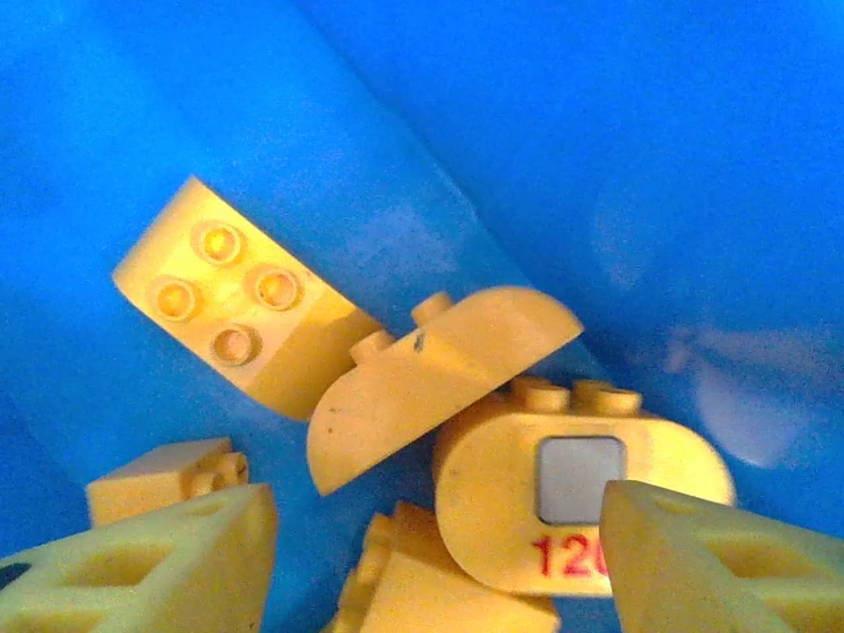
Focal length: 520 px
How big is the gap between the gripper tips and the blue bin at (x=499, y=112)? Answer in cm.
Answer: Measured at the fingertips, my distance to the blue bin at (x=499, y=112) is 7.1 centimeters.
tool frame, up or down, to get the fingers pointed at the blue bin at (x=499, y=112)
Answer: In the end effector's frame, the vertical direction toward the blue bin at (x=499, y=112) is up.
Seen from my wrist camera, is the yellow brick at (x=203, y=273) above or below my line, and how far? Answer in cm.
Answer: Relative to where the jaws point in the wrist view, the yellow brick at (x=203, y=273) is 3.0 centimeters up.
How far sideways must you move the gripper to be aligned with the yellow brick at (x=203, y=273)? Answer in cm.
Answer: The horizontal offset in the image from the tool tip to the yellow brick at (x=203, y=273) is 5.3 centimeters left.
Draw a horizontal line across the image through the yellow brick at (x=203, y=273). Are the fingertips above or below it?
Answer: In the image, the fingertips are below the yellow brick at (x=203, y=273).
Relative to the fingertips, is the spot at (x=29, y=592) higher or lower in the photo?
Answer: In the photo, the spot at (x=29, y=592) appears lower than the fingertips.
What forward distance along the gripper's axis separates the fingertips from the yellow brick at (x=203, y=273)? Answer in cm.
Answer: The forward distance from the fingertips along the gripper's axis to the yellow brick at (x=203, y=273) is 4.0 centimeters.
